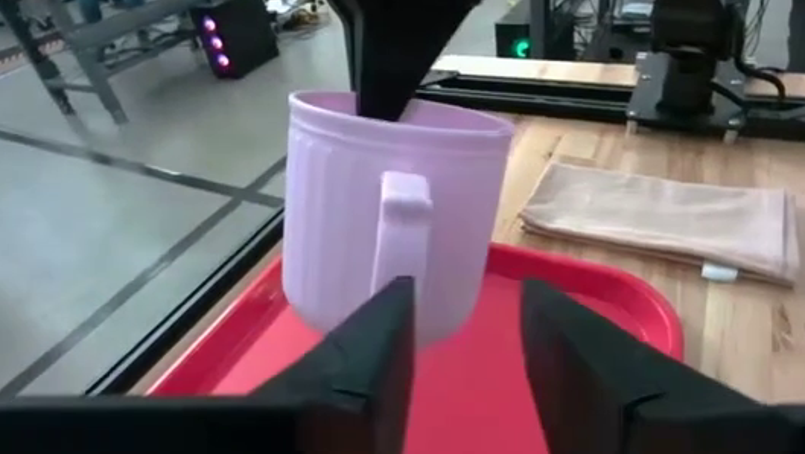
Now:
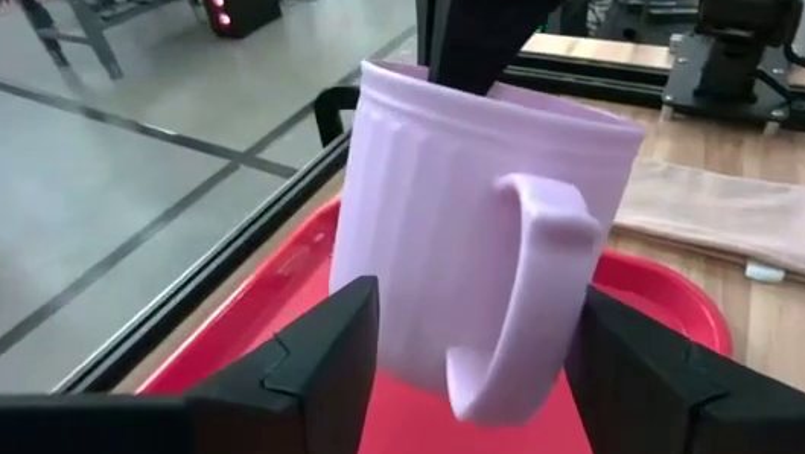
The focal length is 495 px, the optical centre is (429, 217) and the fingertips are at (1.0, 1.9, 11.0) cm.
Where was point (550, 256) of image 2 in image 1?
[402, 230]
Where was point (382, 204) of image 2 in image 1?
[307, 217]
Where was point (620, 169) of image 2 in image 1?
[492, 168]
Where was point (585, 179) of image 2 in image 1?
[458, 178]
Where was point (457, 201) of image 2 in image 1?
[359, 206]
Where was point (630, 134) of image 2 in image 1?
[493, 138]
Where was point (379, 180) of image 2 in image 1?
[303, 195]
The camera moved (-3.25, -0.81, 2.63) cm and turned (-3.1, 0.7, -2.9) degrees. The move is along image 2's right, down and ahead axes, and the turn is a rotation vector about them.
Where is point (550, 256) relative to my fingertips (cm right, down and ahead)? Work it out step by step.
In image 1: (402, 230)
Lens distortion: small
Without the rotation = (402, 230) rotated by (3.1, -0.7, 2.9) degrees = (396, 202)
Shift in x = 396 - 550 = -154 px
Pixels from centre = 396 - 429 = -33 px
Depth = (focal length * move right - pixels from centre * move ahead) / shift = (495 * (-3.25) - (-33) * 2.63) / (-154) = (-1608.75 - (-86.79)) / (-154) = -1521.96 / (-154) = 9.9 cm
Right of the camera = (x - centre x) * depth / focal length = (550 - 429) * 9.9 / 495 = 2.4 cm
Down from the camera = (y - centre y) * depth / focal length = (256 - 217) * 9.9 / 495 = 0.8 cm
From the fingertips = (right, down, depth) - fingertips = (2.4, 0.8, 9.9) - (1.0, 1.9, 11.0) = (1.4, -1.1, -1.1) cm
Is that point where the fingertips would close? maybe
